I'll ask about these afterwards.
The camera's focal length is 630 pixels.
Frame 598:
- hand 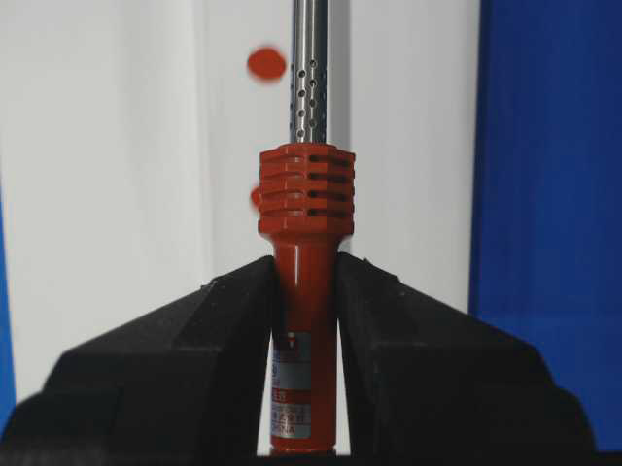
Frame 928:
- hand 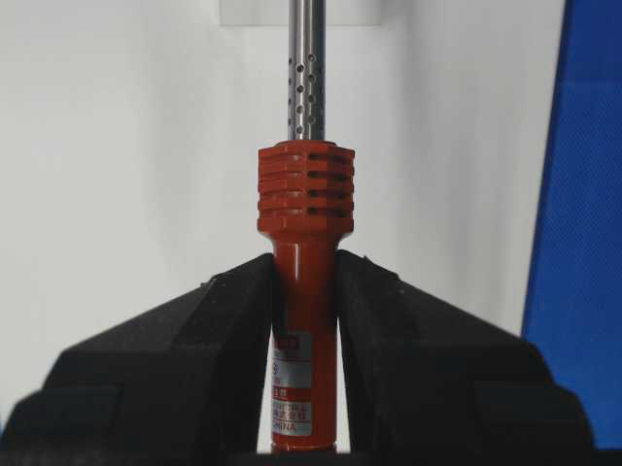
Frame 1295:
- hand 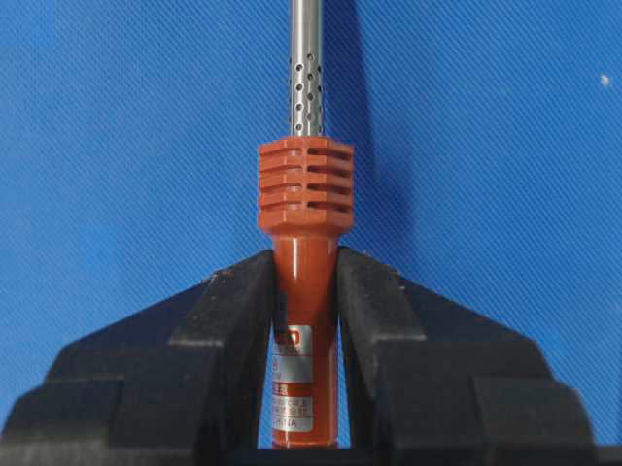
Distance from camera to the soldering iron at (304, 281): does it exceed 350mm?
no

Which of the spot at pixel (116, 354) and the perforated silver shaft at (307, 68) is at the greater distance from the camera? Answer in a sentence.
I think the perforated silver shaft at (307, 68).

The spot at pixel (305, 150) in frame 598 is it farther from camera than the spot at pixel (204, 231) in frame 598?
no

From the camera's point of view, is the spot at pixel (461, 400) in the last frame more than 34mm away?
yes

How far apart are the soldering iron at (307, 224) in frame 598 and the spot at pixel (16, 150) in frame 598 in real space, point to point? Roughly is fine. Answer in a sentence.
The distance is about 195mm.

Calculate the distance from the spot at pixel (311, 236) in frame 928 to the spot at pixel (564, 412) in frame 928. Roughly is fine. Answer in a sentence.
I get 87mm.

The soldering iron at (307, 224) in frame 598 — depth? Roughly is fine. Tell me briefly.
Estimated at 150mm.

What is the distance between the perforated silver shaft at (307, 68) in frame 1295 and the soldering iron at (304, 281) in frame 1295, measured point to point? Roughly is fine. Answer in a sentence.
That's roughly 53mm.

